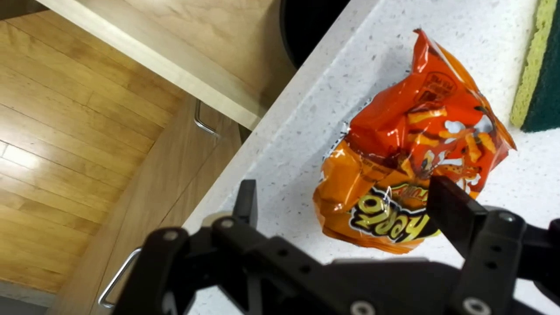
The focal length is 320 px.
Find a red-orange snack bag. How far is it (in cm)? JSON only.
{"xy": [426, 131], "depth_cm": 16.1}
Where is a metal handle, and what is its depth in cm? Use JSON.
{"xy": [102, 301], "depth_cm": 36.3}
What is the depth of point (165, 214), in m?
0.446
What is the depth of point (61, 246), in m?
1.210
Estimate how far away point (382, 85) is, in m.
0.180
